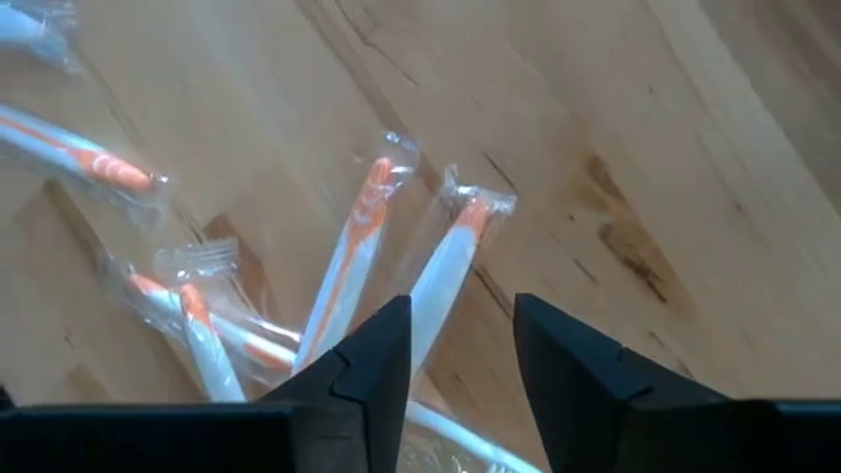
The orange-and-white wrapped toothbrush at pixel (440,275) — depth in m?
0.137 m.

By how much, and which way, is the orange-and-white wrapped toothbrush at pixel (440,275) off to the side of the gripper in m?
Left 0.007 m.

